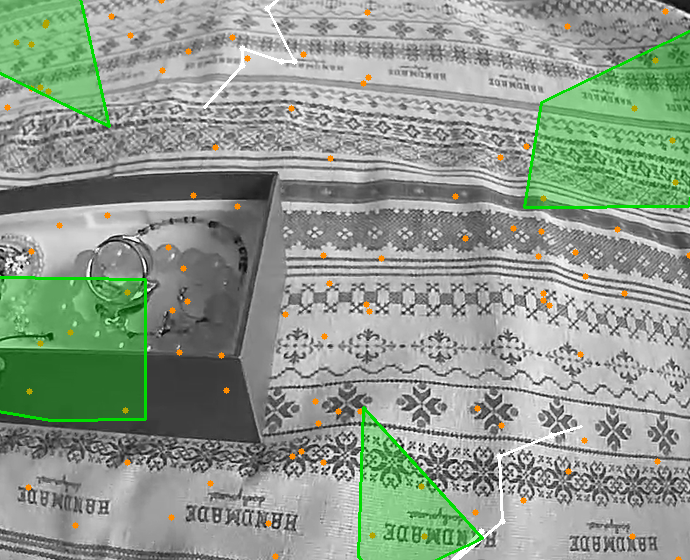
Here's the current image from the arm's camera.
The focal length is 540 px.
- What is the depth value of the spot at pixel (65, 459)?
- 18.1 cm
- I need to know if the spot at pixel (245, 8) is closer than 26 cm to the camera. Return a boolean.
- False
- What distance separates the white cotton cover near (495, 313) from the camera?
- 23.1 cm
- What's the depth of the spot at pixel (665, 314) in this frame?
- 24.1 cm
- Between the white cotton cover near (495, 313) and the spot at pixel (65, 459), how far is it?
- 19.0 cm
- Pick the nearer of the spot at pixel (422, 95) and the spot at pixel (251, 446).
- The spot at pixel (251, 446)
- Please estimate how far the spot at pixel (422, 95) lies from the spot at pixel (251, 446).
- 27.0 cm
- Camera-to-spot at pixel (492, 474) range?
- 18.4 cm
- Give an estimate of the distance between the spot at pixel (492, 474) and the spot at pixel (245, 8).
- 38.4 cm
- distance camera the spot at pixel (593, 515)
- 17.7 cm
